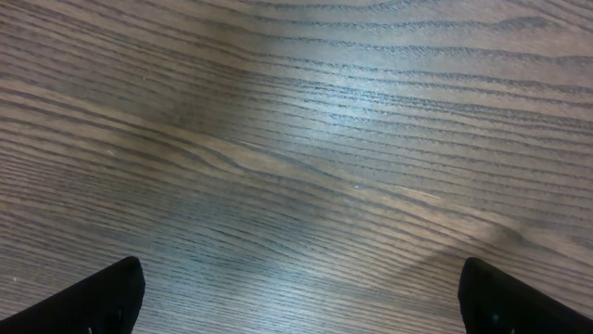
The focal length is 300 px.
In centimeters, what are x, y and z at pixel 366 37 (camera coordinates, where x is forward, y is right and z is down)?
(16.9, 3.8, -7.4)

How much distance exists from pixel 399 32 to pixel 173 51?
12.6 cm

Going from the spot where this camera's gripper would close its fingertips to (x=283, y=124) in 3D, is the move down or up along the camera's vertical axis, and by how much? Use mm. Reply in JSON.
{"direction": "up", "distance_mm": 59}

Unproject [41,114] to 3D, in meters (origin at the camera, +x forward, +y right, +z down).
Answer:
(0.163, -0.141, -0.029)

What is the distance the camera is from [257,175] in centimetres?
18.1

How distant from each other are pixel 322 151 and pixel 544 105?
0.471ft

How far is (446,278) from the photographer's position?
209 mm

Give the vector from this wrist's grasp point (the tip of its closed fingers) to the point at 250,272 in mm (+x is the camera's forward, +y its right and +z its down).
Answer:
(100, -30, 34)

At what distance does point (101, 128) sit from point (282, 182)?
0.350ft

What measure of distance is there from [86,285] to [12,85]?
0.476 feet

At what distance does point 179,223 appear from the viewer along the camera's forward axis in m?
0.184

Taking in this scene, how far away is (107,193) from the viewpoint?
176 mm

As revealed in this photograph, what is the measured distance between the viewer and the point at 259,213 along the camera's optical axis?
0.187m

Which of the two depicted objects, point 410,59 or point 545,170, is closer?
point 410,59

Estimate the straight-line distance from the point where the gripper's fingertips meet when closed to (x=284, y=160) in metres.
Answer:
0.094

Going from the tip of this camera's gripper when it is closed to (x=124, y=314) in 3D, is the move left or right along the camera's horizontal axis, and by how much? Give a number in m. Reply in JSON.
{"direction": "left", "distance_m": 0.051}

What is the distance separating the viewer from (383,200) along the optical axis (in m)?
0.192

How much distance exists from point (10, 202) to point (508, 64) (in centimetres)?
30.4

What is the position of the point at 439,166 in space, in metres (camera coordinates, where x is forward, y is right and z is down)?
(0.190, 0.090, -0.001)

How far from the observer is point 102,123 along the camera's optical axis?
167 mm

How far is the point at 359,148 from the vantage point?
183 mm

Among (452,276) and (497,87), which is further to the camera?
(452,276)

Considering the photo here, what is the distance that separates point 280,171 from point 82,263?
136 millimetres

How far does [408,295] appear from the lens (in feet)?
0.687

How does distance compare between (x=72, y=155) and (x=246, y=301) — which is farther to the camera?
(x=246, y=301)
